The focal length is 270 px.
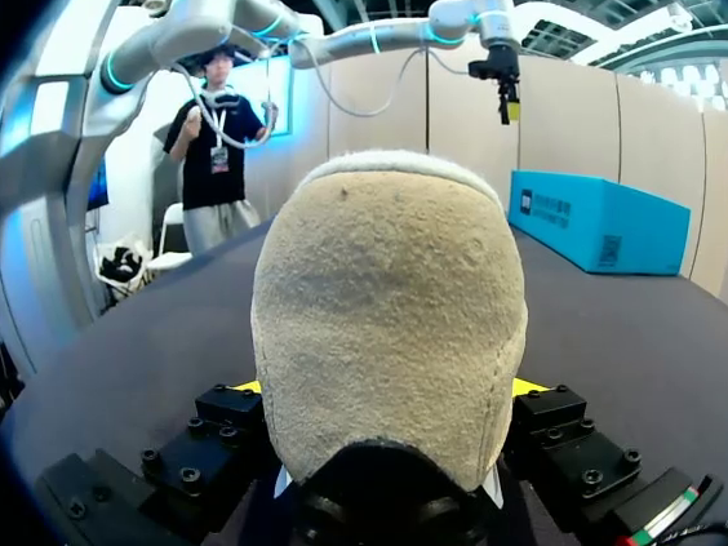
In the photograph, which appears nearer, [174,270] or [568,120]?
[174,270]

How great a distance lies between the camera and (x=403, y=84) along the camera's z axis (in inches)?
54.46

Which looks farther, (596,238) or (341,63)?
(341,63)

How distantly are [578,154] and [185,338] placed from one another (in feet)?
7.07

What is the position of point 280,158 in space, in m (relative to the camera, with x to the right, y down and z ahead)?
(-0.646, -0.862, 1.862)

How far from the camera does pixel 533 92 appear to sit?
4.288 feet

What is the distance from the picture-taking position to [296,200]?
0.198 ft

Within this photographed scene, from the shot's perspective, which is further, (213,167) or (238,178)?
(238,178)

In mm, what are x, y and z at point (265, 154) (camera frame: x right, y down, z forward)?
(-767, -893, 1831)

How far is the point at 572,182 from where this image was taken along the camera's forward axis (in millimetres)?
323

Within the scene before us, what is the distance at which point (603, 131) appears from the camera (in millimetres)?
1120

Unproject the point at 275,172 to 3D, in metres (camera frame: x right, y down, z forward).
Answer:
(-0.687, -0.761, 1.899)

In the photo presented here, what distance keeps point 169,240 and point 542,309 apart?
2.41 metres

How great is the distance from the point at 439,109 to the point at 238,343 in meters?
1.68

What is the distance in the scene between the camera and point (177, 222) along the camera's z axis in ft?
5.78

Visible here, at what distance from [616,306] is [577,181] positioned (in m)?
0.22

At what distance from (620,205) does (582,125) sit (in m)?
1.73

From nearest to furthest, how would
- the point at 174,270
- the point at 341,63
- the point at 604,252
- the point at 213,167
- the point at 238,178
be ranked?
the point at 604,252, the point at 174,270, the point at 213,167, the point at 238,178, the point at 341,63

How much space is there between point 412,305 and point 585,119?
2.14 metres

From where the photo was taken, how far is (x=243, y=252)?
430 millimetres

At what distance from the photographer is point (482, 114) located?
1.43 metres

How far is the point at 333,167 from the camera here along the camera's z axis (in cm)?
5.9

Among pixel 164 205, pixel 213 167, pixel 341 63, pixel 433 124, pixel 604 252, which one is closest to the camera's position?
pixel 604 252
